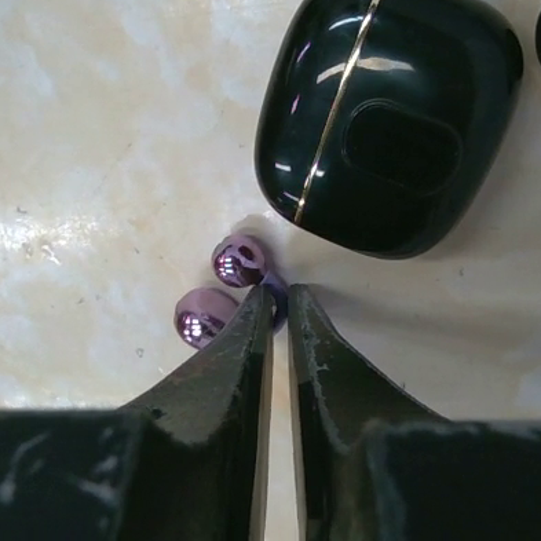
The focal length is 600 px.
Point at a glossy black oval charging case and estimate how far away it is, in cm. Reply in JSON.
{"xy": [401, 59], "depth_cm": 10.1}
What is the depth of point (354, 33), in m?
0.101
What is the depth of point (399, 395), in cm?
8.1
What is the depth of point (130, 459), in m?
0.032
